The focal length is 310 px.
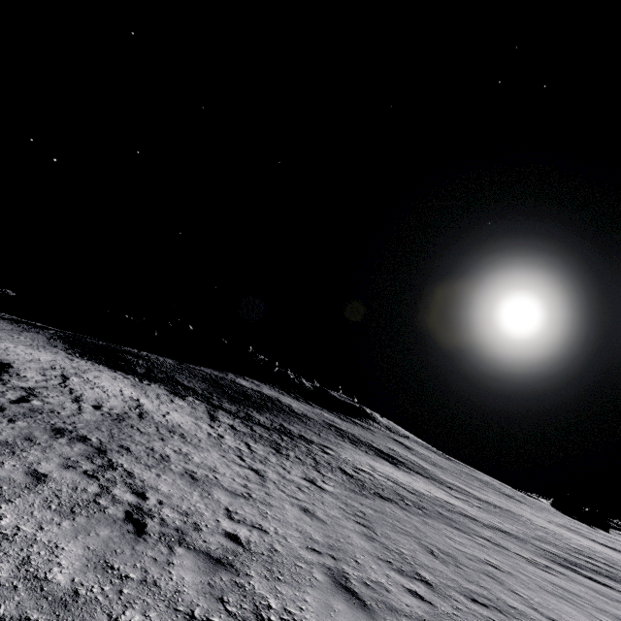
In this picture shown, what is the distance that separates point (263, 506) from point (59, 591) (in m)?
6.03

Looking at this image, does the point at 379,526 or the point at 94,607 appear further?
the point at 379,526

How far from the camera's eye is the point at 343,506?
39.5 ft

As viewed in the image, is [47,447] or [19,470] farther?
[47,447]

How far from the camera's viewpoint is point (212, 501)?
8.08 m

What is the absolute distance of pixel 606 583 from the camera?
599 inches

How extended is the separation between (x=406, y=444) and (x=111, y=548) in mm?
62637

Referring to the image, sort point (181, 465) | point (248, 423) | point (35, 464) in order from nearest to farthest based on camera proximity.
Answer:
point (35, 464), point (181, 465), point (248, 423)

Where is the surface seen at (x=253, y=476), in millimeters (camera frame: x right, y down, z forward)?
(-2204, 6461, 12055)

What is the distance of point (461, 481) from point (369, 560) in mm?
44315

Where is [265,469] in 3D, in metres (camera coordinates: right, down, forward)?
(-2.06, 7.24, 14.17)

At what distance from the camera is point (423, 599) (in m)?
6.54

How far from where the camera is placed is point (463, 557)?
35.2ft

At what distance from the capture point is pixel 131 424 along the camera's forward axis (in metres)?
13.9

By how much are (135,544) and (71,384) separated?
52.9 feet

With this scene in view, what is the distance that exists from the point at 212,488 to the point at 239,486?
4.41 feet

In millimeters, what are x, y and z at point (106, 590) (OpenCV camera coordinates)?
(-2552, 3497, 3879)

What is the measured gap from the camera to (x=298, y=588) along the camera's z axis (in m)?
5.36

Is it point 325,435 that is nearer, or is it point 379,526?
point 379,526

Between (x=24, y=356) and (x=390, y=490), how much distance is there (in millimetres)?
24460

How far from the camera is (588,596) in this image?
11.4 m

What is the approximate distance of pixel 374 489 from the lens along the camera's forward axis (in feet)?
58.3

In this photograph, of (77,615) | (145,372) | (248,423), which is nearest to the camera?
(77,615)
